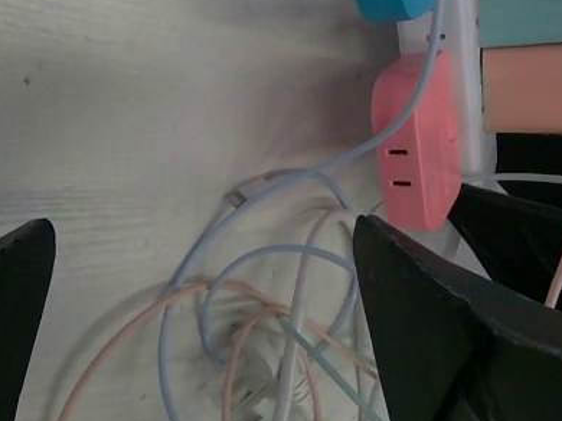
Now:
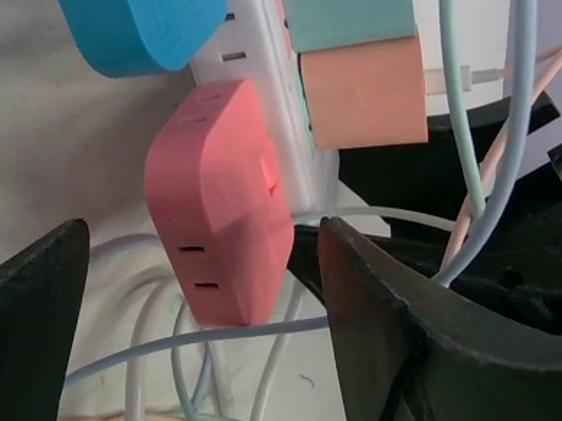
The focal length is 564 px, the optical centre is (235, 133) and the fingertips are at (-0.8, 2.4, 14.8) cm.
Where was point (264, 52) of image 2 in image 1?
[459, 35]
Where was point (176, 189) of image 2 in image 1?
[393, 108]
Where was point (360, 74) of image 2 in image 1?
[532, 69]
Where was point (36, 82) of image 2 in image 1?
[288, 38]
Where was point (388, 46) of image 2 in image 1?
[558, 49]
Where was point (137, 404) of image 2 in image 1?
[301, 302]
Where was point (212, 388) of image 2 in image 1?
[353, 318]
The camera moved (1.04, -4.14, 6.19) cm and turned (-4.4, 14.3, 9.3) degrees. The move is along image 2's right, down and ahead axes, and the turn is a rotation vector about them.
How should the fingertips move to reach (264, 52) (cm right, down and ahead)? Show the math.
Match in image 1: (459, 35)
Lens distortion: small
Without the rotation = (459, 35) rotated by (4.4, -14.3, -9.3) degrees = (290, -26)
Parallax in y = -26 - 52 = -78 px
Pixels from centre = -26 - 133 = -159 px
Depth = (focal length × move down - pixels from centre × move ahead) / parallax = (564 × (-4.14) - (-159) × 6.19) / (-78) = (-2334.96 - (-984.21)) / (-78) = -1350.75 / (-78) = 17.3 cm
Right of the camera = (x - centre x) × depth / focal length = (264 - 235) × 17.3 / 564 = 0.9 cm
Down from the camera = (y - centre y) × depth / focal length = (52 - 133) × 17.3 / 564 = -2.5 cm
From the fingertips = (right, down, depth) - fingertips = (0.9, -2.5, 17.3) - (-0.8, 2.4, 14.8) = (1.7, -4.9, 2.5) cm
Between the fingers? no
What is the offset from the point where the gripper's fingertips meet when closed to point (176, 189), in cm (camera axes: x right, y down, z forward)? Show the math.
Match in image 1: (393, 108)
Lens distortion: small
Without the rotation = (393, 108) rotated by (4.4, -14.3, -9.3) degrees = (240, 53)
Parallax in y = 53 - 189 = -136 px
Pixels from centre = 53 - 133 = -80 px
Depth = (focal length × move down - pixels from centre × move ahead) / parallax = (564 × (-4.14) - (-80) × 6.19) / (-136) = (-2334.96 - (-495.2)) / (-136) = -1839.76 / (-136) = 13.5 cm
Right of the camera = (x - centre x) × depth / focal length = (176 - 235) × 13.5 / 564 = -1.4 cm
Down from the camera = (y - centre y) × depth / focal length = (189 - 133) × 13.5 / 564 = 1.3 cm
From the fingertips = (right, down, depth) - fingertips = (-1.4, 1.3, 13.5) - (-0.8, 2.4, 14.8) = (-0.6, -1.1, -1.3) cm
Between the fingers? maybe
